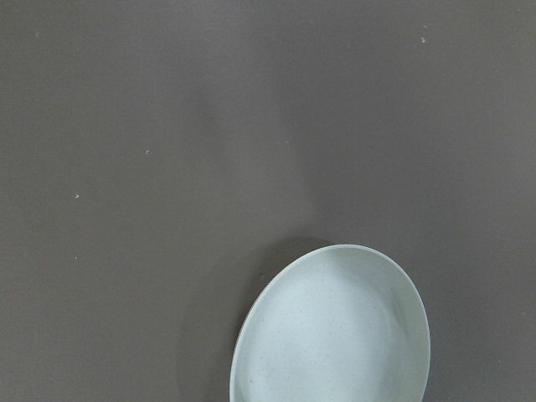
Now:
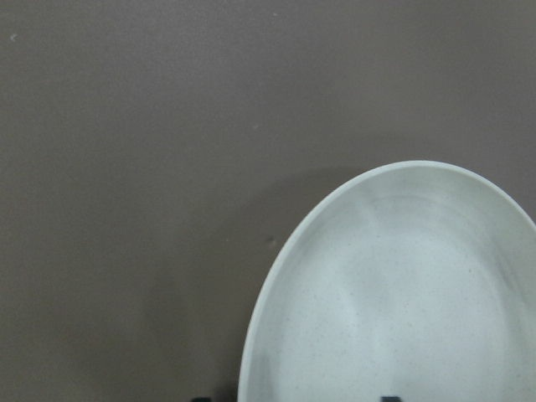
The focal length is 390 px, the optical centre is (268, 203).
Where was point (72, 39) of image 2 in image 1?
[173, 154]
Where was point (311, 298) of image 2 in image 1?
[277, 311]
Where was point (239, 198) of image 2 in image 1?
[247, 249]
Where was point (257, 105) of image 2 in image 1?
[266, 196]
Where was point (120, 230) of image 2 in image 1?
[183, 261]
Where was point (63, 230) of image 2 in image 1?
[155, 258]
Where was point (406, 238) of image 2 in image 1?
[339, 283]
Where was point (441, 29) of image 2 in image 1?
[390, 152]
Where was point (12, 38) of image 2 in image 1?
[144, 152]
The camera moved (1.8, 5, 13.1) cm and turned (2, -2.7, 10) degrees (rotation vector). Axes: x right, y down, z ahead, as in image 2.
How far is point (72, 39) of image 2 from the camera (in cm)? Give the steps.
Match in image 1: (173, 154)
Lens distortion: small
With the camera's turn undone = (173, 154) rotated by (-2, 2.7, -10) degrees = (187, 184)
Disparity in y = 184 - 39 = 145 px
Pixels from centre = 184 - 203 = -19 px
Depth = (focal length * move down - pixels from centre * move ahead) / disparity = (390 * 5 - (-19) * 13.1) / 145 = (1950 - (-248.9)) / 145 = 2198.9 / 145 = 15.2 cm
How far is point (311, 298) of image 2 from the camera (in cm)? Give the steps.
Match in image 1: (277, 311)
Lens distortion: small
With the camera's turn undone = (277, 311) rotated by (-2, 2.7, -10) degrees = (316, 321)
Disparity in y = 321 - 298 = 23 px
Pixels from centre = 321 - 203 = 118 px
Depth = (focal length * move down - pixels from centre * move ahead) / disparity = (390 * 5 - 118 * 13.1) / 23 = (1950 - 1545.8) / 23 = 404.2 / 23 = 17.6 cm
